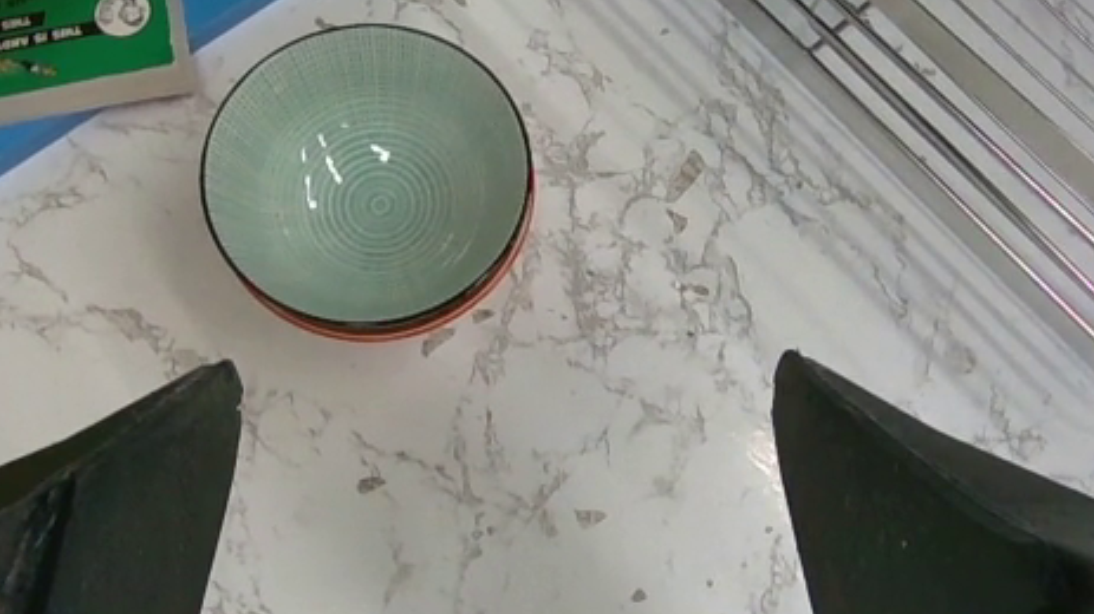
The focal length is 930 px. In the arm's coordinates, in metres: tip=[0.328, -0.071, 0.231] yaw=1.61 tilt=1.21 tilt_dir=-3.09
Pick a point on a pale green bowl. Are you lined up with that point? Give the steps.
Pale green bowl: at (367, 161)
Going straight down, the gripper lands at: (523, 499)
Error right in the image ≈ -0.060 m
Error up in the image ≈ 0.126 m
Image right, in the arm's axes = (cos(yaw), sin(yaw)) = (cos(1.61), sin(1.61)) = (-0.039, 0.999)
Image up, in the arm's axes = (-sin(yaw), cos(yaw)) = (-0.999, -0.039)
Move = error right × image right + error up × image up = -0.060 × (-0.039, 0.999) + 0.126 × (-0.999, -0.039) = (-0.124, -0.065) m
Goal = tip + move = (0.328, -0.071) + (-0.124, -0.065) = (0.204, -0.136) m
Distance to move = √((-0.124)² + (-0.065)²) = 0.140 m
Lined up (within 0.02 m)? 0.140 ≥ 0.02, so no
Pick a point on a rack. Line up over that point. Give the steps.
Rack: at (1038, 67)
Going straight down, the gripper lands at: (523, 499)
Error right in the image ≈ 0.236 m
Error up in the image ≈ 0.191 m
Image right, in the arm's axes = (cos(yaw), sin(yaw)) = (cos(1.61), sin(1.61)) = (-0.039, 0.999)
Image up, in the arm's axes = (-sin(yaw), cos(yaw)) = (-0.999, -0.039)
Move = error right × image right + error up × image up = 0.236 × (-0.039, 0.999) + 0.191 × (-0.999, -0.039) = (-0.200, 0.228) m
Goal = tip + move = (0.328, -0.071) + (-0.200, 0.228) = (0.128, 0.157) m
Distance to move = √((-0.200)² + 0.228²) = 0.303 m
Already lined up (within 0.02 m)? 0.303 ≥ 0.02, so no
